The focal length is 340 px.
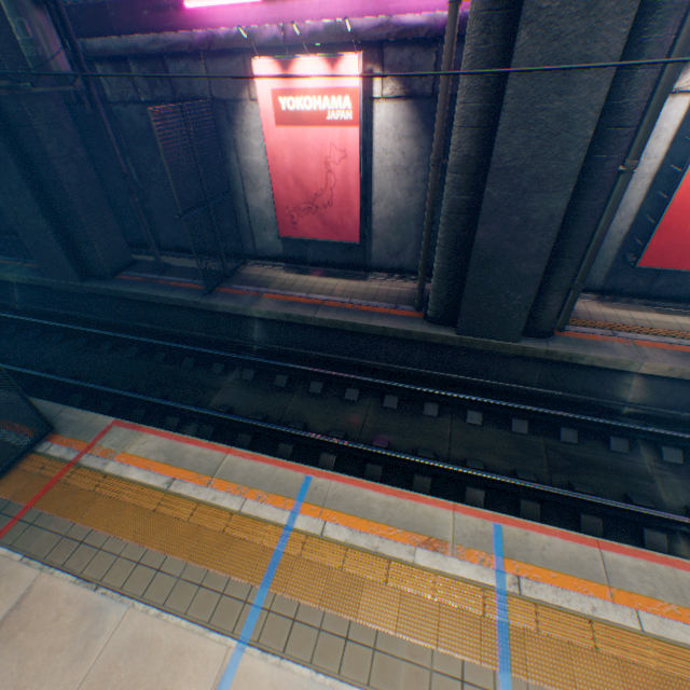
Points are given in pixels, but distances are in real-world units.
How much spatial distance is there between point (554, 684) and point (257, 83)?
12.1 m

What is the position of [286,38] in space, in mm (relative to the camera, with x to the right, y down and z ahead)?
(-1394, -7279, 8188)

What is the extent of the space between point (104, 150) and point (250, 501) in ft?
41.6

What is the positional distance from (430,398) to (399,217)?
5366 mm

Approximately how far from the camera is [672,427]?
7.94 meters

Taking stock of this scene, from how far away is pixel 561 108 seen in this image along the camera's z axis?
18.7ft

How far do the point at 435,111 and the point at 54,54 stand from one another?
8.84 m

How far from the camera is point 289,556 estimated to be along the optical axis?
16.2ft

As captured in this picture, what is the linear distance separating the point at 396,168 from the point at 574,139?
4.53m

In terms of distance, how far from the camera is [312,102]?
27.7 ft

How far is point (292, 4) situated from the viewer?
8.20m

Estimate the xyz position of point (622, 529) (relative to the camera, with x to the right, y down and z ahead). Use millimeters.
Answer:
(5032, 3352, 6254)

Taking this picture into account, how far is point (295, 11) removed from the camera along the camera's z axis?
8.25 metres

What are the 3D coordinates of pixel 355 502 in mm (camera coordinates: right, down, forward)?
(165, 2541, 5551)

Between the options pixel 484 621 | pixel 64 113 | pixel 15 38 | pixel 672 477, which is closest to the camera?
pixel 484 621

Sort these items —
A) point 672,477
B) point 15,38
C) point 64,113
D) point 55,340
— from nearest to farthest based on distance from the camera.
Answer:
point 672,477
point 15,38
point 64,113
point 55,340

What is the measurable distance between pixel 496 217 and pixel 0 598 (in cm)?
1003

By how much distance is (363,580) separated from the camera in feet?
15.4

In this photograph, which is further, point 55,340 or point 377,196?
point 55,340

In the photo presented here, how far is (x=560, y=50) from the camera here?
5.30 metres

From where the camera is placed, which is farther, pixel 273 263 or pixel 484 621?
pixel 273 263

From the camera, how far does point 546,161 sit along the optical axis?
20.3 ft

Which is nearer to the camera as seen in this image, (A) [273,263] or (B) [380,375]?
(B) [380,375]
